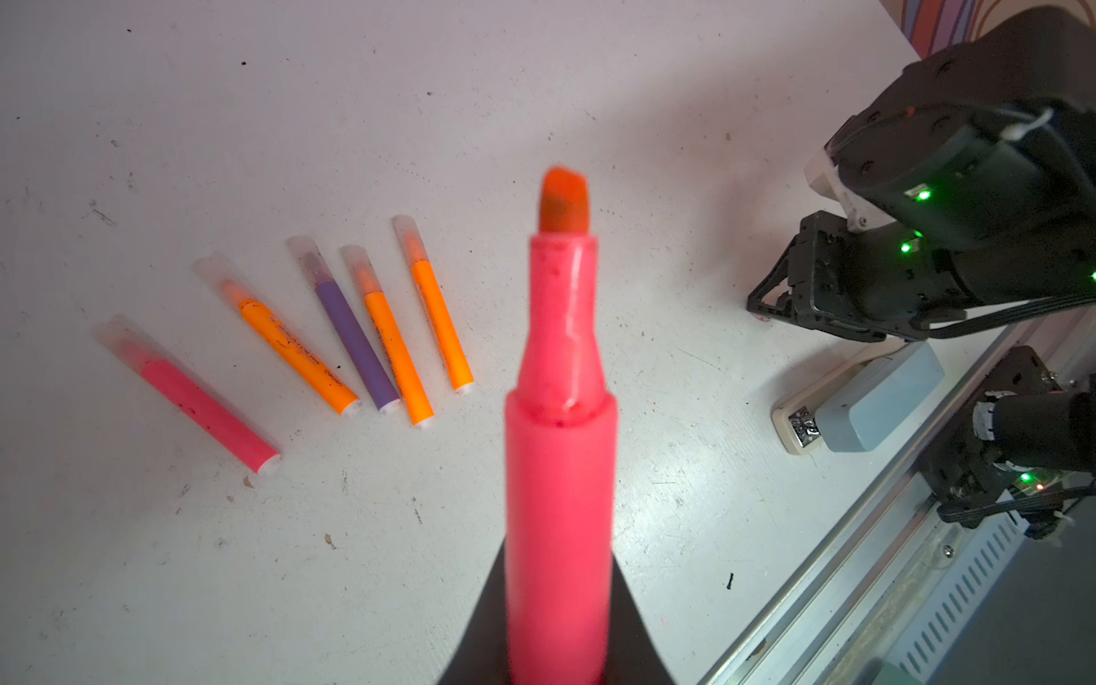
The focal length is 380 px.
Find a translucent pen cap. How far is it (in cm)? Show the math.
Location: (302, 246)
Endpoints: (296, 235), (322, 282)
Span in pixels = √((322 - 296)² + (282 - 235)²) = 54 px
Physical span ≈ 4.1 cm
Depth = focal length · physical span / span in pixels = 380 · 4.1 / 54 = 28.9 cm
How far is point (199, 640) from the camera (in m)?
0.231
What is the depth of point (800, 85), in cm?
41.8
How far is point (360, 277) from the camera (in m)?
0.278
